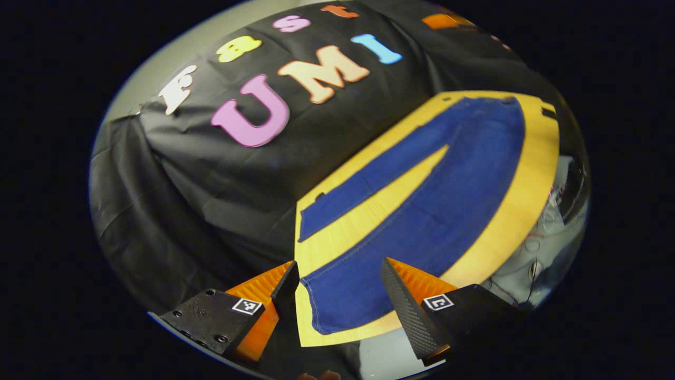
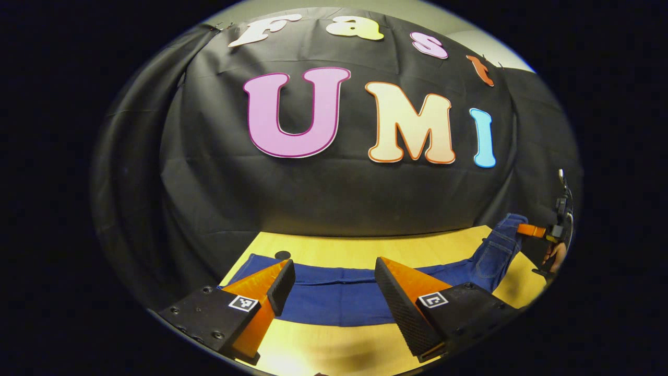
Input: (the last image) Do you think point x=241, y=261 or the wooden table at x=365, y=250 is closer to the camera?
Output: point x=241, y=261
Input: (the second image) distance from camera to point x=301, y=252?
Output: ~21.7 inches
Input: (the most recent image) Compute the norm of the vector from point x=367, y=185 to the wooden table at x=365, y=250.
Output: ~10.8 inches
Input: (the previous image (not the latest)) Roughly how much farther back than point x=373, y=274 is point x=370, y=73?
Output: ~15.2 inches
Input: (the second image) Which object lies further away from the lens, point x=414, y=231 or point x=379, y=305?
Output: point x=414, y=231
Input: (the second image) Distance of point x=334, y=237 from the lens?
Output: ~25.8 inches
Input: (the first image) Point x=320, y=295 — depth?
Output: ~11.8 inches
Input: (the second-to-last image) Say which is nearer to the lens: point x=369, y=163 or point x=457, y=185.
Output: point x=457, y=185
